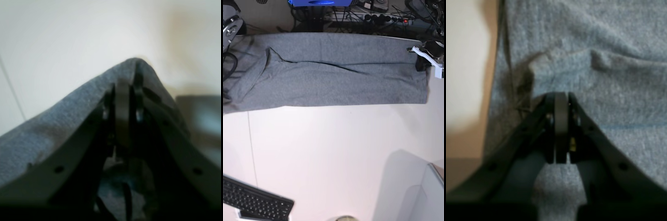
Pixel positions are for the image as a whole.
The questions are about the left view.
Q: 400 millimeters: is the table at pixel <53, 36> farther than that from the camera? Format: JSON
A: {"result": false}
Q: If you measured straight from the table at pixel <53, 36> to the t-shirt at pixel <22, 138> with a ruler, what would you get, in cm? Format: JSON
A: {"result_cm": 9.5}
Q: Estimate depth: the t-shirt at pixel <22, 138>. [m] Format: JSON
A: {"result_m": 0.162}
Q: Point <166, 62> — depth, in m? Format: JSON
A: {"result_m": 0.127}
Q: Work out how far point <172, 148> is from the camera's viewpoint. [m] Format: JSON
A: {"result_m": 0.064}
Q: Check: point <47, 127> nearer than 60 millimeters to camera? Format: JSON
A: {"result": false}
